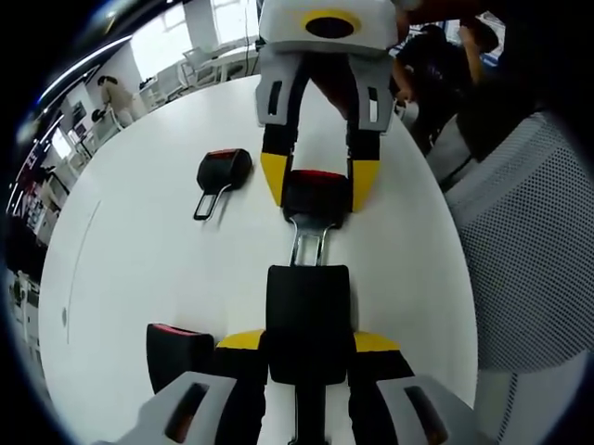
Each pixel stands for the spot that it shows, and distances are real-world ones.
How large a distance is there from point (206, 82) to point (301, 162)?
2.37m

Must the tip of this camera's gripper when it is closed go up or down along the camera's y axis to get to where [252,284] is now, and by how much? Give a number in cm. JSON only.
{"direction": "up", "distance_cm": 2.2}

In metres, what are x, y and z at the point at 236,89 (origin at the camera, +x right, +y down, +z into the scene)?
(-0.166, -0.352, 0.350)

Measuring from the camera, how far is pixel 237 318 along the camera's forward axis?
0.13 m

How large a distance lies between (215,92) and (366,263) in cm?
52.3

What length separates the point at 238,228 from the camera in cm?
16.9

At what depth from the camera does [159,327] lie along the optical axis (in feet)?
0.33

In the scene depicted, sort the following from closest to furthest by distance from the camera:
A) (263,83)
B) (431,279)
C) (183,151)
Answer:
(263,83)
(431,279)
(183,151)

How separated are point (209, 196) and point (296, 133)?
0.11 meters

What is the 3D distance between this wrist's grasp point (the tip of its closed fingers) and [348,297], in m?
0.03

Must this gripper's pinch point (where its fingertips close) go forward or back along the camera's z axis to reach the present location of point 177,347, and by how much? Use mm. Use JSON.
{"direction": "back", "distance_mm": 20}

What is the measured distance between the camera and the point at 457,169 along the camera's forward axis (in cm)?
19.6

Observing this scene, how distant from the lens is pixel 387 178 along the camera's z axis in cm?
19.0

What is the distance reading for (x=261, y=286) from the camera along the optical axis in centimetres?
14.5

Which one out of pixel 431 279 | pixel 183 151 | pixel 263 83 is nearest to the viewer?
pixel 263 83

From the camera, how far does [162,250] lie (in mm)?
162

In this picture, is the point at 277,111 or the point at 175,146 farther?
the point at 175,146

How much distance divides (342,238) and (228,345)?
0.12 metres

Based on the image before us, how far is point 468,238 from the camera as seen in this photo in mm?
165

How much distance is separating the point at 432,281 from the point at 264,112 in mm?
193

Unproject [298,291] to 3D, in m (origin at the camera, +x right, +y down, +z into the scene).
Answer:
(-0.004, 0.032, 0.113)

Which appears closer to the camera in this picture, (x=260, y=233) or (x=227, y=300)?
(x=227, y=300)

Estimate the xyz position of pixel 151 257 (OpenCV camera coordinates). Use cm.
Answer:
(-16.1, 2.1, 15.9)

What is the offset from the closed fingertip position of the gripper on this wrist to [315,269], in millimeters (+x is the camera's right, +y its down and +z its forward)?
(2, -39, 3)

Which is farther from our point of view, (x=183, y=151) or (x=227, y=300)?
(x=183, y=151)

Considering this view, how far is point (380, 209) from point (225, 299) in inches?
6.08

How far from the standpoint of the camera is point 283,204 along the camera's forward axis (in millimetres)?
162
